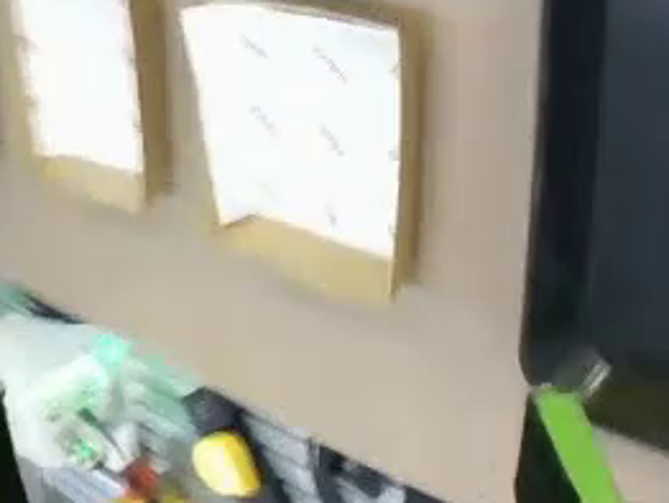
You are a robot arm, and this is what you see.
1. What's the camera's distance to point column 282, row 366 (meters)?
Somewhere near 0.580 meters.
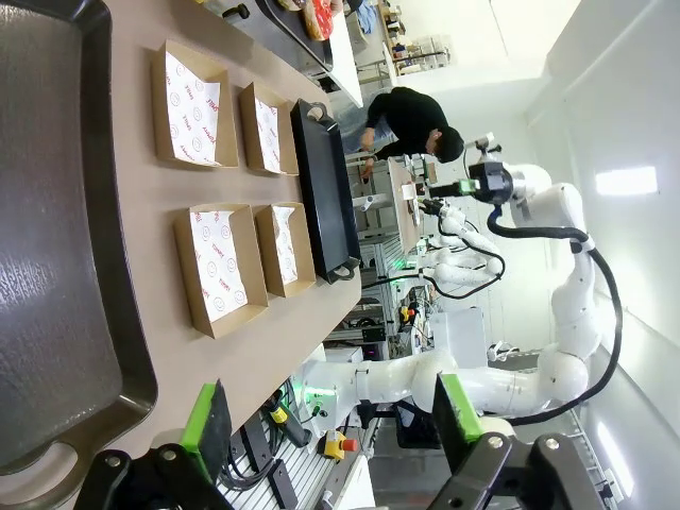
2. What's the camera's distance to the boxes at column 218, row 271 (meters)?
Somewhere near 0.461 meters.
